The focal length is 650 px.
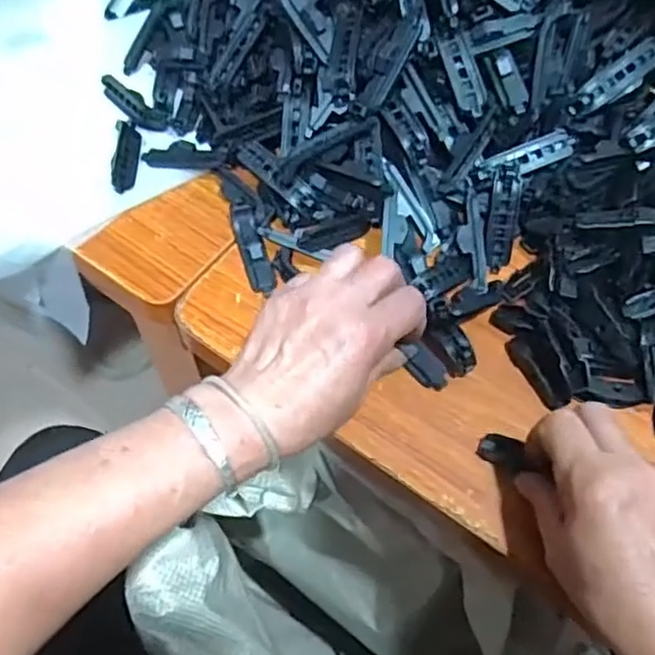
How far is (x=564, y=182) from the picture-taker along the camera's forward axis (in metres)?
0.43

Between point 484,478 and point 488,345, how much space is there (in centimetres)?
9.2

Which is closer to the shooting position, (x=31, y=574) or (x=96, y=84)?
(x=31, y=574)

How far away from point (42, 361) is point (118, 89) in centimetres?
66.1

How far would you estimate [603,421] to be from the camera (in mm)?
338

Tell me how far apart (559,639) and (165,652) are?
274 mm

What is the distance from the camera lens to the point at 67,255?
0.47 m

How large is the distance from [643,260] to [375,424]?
202 mm

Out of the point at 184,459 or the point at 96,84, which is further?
the point at 96,84

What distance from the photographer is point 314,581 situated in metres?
0.67

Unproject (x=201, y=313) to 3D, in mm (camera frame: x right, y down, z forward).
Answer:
(-85, -10, 437)

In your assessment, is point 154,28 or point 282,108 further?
point 154,28

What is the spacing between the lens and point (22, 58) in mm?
521

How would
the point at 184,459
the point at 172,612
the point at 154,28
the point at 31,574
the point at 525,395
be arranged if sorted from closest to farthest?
the point at 31,574 < the point at 184,459 < the point at 525,395 < the point at 172,612 < the point at 154,28

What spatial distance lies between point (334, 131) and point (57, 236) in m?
0.22

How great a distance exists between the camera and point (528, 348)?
1.409ft

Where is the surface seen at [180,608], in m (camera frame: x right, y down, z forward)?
(-0.106, 0.203, 0.466)

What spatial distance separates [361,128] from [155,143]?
17.4 cm

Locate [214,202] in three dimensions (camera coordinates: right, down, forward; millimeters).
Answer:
(-85, -93, 484)

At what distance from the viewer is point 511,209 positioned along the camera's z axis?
43.9cm

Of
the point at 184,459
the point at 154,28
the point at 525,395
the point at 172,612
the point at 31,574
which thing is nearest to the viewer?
the point at 31,574

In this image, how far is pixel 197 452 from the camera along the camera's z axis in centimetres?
31.8

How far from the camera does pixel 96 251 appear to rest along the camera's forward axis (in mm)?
460
